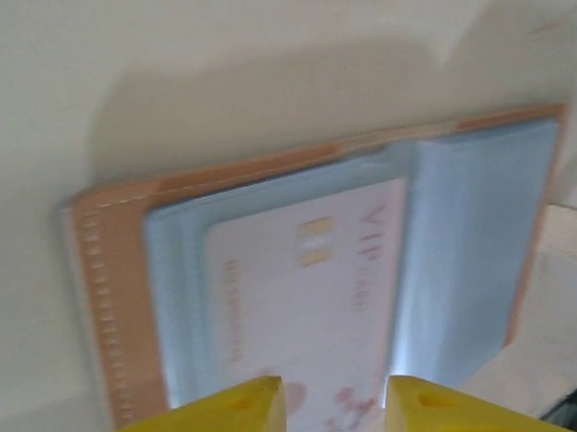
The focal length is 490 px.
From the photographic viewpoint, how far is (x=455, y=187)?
0.136 meters

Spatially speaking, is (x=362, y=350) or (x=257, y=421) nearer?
(x=257, y=421)

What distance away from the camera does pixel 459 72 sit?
13.3 centimetres

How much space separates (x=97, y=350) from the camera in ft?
0.331

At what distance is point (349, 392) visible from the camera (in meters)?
0.145

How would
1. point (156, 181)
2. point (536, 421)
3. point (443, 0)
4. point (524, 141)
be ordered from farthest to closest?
point (524, 141) → point (443, 0) → point (156, 181) → point (536, 421)

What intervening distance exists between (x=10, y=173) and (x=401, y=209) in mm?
87

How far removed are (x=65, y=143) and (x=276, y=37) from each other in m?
0.045

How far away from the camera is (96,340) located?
100 millimetres

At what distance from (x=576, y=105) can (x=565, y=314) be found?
0.406ft

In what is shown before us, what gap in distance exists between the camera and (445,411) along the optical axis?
0.239 ft

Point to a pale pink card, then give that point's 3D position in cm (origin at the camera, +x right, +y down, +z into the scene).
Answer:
(302, 294), at (0.3, 1.9, 11.8)

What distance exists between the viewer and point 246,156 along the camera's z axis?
0.106 m

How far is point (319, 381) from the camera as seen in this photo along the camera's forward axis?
13.4cm

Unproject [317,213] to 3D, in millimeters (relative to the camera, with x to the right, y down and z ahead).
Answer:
(7, -1, 111)

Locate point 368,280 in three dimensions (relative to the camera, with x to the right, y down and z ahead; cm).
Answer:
(2.1, 1.7, 13.0)

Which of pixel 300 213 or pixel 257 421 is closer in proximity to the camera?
pixel 257 421
